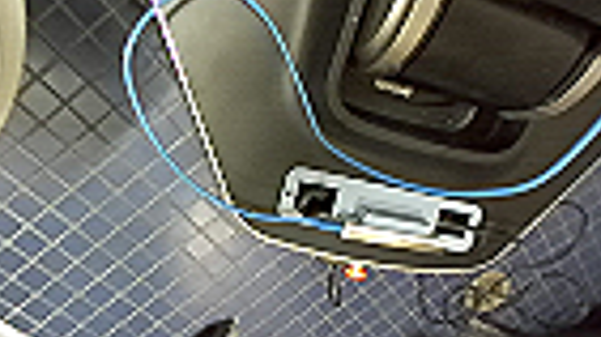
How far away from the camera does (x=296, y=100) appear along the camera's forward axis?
1.157 ft

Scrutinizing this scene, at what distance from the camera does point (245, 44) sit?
331 mm

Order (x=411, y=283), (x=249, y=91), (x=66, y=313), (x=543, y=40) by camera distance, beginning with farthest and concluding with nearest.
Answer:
(x=411, y=283), (x=66, y=313), (x=249, y=91), (x=543, y=40)

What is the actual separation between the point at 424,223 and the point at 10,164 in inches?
25.92

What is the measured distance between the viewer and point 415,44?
10.97 inches

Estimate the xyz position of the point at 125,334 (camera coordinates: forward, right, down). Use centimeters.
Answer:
(77.8, -37.0, 35.2)

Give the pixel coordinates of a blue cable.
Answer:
(283, 66)

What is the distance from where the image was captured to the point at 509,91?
0.315 m

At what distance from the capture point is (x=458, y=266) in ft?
1.409

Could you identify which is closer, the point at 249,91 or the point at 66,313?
the point at 249,91

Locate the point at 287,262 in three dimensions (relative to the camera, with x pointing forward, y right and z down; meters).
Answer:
(0.813, -0.028, 0.202)

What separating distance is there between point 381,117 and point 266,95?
5.19 inches

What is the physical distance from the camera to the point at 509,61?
292mm

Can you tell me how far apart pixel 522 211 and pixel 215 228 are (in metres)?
0.525

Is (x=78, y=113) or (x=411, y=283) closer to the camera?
(x=78, y=113)

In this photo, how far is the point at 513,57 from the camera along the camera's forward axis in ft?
0.951

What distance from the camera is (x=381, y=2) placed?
0.296 m

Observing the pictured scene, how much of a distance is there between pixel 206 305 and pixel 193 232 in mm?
178
